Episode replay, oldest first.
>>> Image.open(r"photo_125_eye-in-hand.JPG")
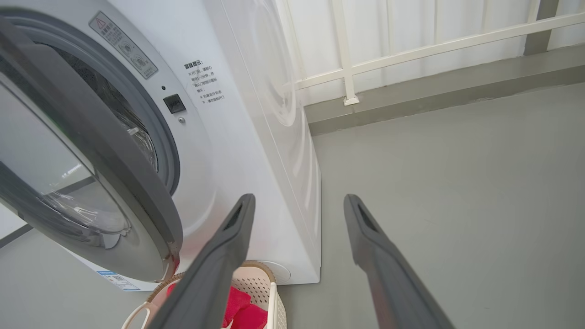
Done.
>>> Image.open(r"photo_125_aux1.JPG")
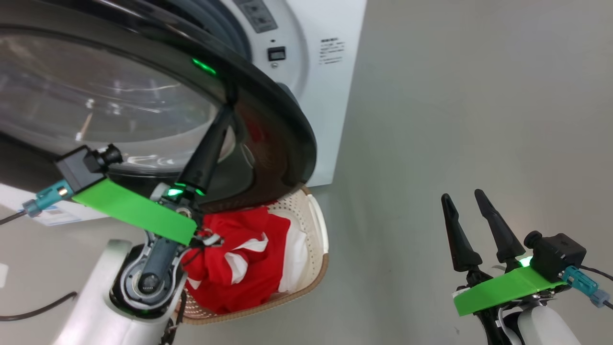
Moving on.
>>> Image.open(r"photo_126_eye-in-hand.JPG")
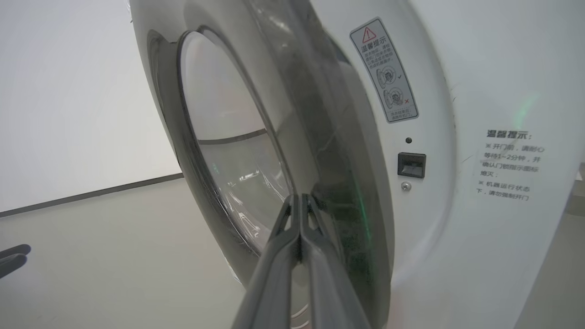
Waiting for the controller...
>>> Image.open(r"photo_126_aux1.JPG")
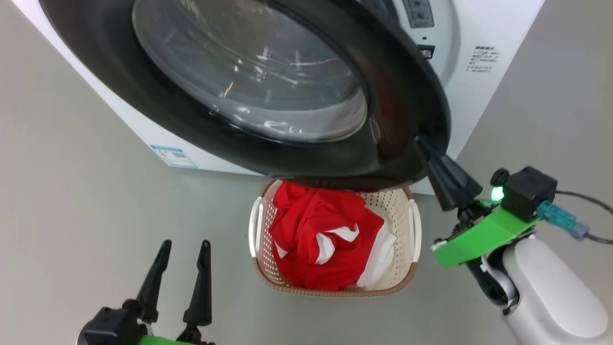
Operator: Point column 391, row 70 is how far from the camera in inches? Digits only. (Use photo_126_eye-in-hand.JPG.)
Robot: 6.9
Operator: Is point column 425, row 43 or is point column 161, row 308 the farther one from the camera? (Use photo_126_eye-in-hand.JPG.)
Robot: point column 161, row 308
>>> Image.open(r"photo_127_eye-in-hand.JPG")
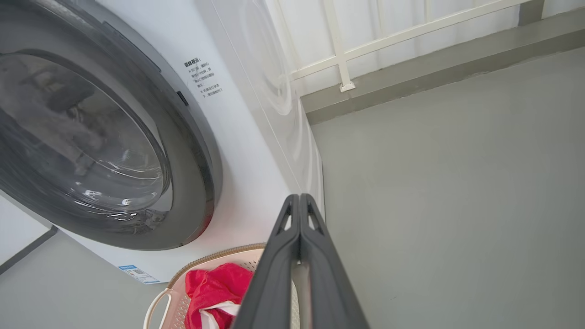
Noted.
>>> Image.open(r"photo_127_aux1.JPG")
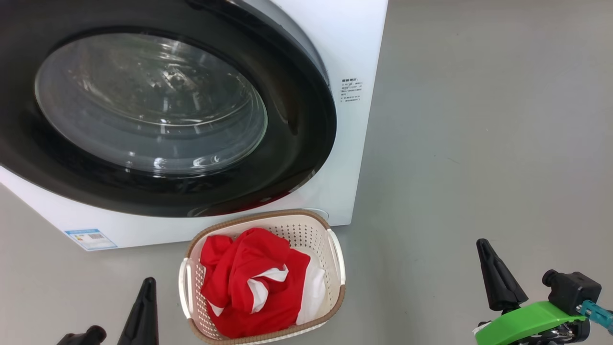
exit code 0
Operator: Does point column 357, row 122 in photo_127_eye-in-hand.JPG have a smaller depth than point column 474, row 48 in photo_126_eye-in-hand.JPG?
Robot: no
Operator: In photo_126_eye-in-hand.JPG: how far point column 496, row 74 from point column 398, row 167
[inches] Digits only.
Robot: 3.9
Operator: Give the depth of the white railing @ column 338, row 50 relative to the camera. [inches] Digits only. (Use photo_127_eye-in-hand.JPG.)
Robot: 40.1
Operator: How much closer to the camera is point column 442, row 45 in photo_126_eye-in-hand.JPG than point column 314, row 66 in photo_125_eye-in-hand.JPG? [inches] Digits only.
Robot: 37.1
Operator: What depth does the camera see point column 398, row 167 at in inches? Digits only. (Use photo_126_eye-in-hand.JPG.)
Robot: 7.9
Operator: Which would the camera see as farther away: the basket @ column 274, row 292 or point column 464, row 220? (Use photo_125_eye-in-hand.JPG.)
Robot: point column 464, row 220
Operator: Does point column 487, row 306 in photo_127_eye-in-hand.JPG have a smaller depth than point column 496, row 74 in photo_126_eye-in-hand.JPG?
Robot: no
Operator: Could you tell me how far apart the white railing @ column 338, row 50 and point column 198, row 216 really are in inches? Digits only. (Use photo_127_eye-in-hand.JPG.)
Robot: 37.9
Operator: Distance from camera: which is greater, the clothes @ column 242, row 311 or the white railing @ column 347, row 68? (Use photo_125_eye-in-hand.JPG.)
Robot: white railing
